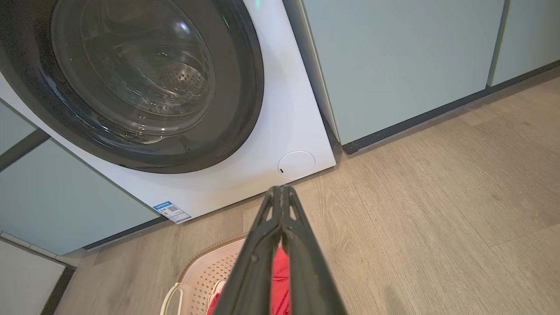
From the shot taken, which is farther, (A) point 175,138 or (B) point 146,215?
(B) point 146,215

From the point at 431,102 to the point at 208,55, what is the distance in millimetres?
596

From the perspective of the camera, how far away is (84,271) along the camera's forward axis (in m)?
0.905

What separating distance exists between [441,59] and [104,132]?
2.759 ft

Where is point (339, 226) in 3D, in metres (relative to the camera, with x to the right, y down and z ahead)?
(0.161, 0.187, 0.568)

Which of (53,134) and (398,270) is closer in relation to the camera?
(398,270)

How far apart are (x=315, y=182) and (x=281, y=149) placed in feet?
0.581

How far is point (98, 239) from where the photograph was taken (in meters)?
0.834

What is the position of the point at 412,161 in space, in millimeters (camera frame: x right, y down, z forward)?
(388, 15, 618)

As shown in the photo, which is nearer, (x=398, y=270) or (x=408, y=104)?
(x=398, y=270)

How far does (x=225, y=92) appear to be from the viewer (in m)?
0.464

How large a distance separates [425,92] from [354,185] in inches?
12.55

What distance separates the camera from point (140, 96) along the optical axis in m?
0.494

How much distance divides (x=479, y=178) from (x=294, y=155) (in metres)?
0.465

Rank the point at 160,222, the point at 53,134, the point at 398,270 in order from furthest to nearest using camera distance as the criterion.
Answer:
the point at 160,222 > the point at 53,134 > the point at 398,270

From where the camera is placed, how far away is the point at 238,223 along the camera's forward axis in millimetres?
715

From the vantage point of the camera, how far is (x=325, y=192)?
66.1 centimetres

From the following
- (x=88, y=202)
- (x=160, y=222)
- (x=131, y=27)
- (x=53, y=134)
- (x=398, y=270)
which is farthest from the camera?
(x=160, y=222)

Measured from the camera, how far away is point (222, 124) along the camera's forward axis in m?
0.510

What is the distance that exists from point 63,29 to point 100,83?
11.3 cm

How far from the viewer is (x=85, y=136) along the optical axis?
1.603ft

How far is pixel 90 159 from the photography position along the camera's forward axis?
0.558 m

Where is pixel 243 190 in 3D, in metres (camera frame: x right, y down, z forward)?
(-0.116, 0.114, 0.707)
